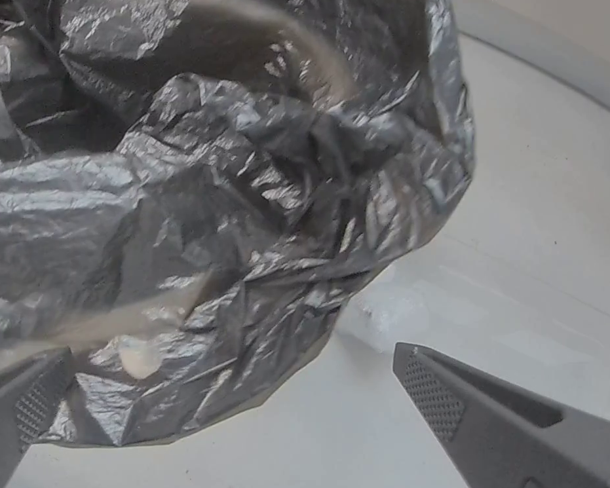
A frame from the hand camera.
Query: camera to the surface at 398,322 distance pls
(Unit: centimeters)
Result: 31.2 centimeters.
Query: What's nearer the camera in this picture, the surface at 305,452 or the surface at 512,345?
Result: The surface at 305,452.
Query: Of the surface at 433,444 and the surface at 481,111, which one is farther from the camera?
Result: The surface at 481,111.
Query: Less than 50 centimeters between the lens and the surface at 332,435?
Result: Yes.
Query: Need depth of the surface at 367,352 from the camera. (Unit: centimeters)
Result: 35.9 centimeters.
